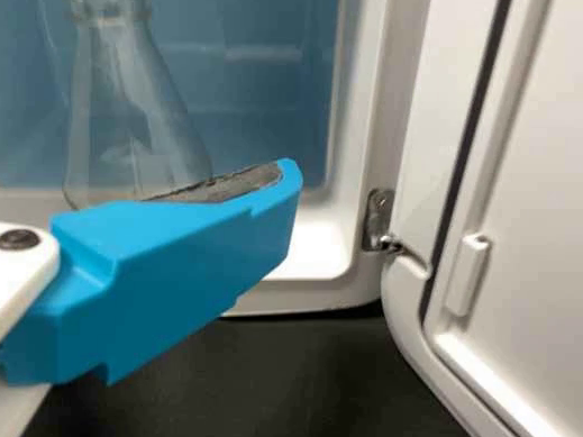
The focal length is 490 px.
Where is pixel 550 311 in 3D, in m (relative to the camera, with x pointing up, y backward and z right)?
(-0.029, -0.160, 0.082)

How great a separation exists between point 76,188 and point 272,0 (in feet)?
0.647

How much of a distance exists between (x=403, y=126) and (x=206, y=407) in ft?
0.472

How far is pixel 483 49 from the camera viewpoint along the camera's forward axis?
0.153 metres

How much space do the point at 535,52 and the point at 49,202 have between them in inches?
10.13

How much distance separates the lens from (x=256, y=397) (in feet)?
0.707

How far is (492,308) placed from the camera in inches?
7.15

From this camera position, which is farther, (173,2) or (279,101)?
(279,101)

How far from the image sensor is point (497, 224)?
0.559 feet

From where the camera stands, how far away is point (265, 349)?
23.7cm

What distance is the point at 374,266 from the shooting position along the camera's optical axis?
9.42 inches

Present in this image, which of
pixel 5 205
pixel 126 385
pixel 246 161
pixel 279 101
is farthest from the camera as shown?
pixel 279 101

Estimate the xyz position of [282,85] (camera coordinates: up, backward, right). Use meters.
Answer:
(0.109, -0.400, -0.007)

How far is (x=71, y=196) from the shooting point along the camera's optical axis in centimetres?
29.0

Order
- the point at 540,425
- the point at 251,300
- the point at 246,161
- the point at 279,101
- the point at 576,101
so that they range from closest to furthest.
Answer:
the point at 576,101, the point at 540,425, the point at 251,300, the point at 246,161, the point at 279,101

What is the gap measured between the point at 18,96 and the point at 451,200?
0.919 ft

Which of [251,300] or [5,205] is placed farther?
[5,205]

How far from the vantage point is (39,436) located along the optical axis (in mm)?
197

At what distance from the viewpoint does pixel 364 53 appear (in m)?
0.209

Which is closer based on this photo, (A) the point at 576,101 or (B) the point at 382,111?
(A) the point at 576,101

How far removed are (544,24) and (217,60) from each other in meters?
0.284

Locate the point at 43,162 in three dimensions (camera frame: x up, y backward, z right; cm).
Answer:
(3.7, -31.4, -16.1)

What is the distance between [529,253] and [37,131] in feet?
1.021
